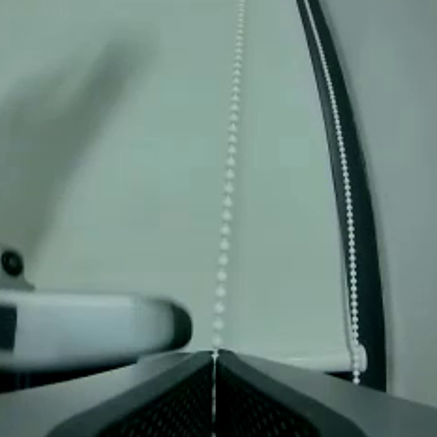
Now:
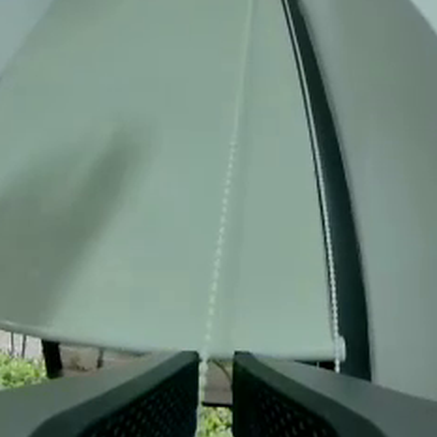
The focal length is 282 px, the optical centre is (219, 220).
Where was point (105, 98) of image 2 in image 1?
[91, 30]
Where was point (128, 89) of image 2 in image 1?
[115, 19]
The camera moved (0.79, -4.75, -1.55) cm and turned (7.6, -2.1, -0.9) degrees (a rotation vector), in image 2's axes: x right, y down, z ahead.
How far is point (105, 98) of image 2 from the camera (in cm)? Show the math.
Same point in image 1: (91, 30)
Lens distortion: too large to triangulate
Estimated depth ≈ 45.6 cm
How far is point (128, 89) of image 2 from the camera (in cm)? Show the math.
Same point in image 1: (115, 19)
Lens distortion: too large to triangulate
Estimated depth ≈ 45.4 cm
